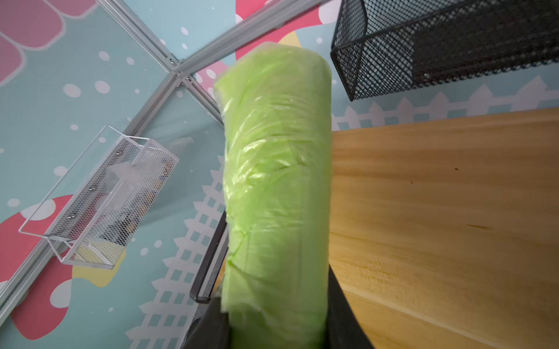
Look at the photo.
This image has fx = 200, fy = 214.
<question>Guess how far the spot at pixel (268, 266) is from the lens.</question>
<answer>about 6.4 centimeters</answer>
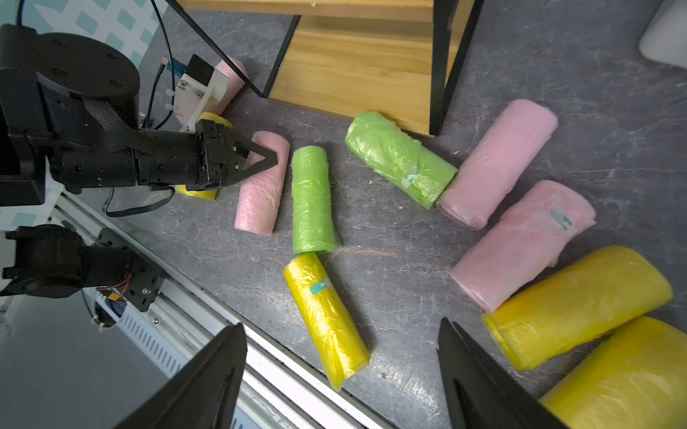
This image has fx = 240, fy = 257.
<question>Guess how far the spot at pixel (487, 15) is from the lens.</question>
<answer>about 33.0 centimeters</answer>
